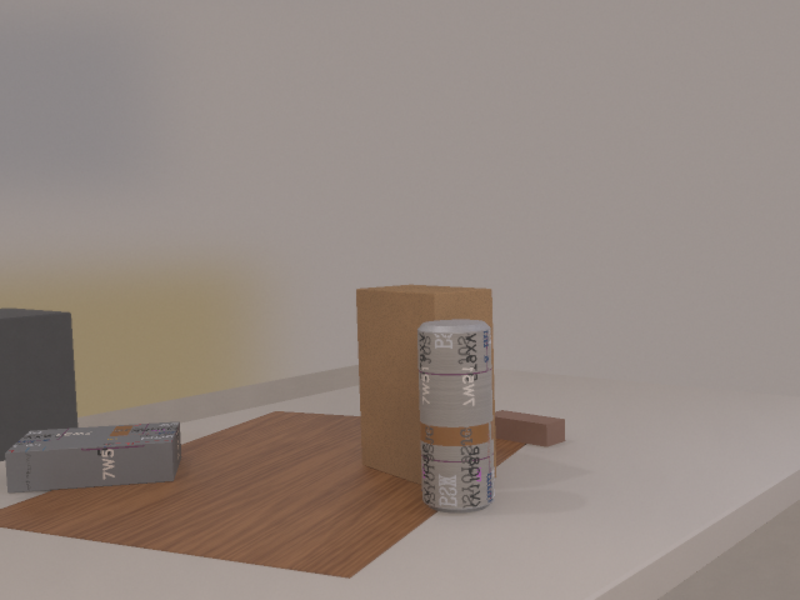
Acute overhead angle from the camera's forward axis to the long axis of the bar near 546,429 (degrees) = 45
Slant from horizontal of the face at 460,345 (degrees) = 90
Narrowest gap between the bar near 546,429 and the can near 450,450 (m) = 0.162
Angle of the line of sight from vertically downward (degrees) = 86
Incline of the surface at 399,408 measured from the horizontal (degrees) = 90
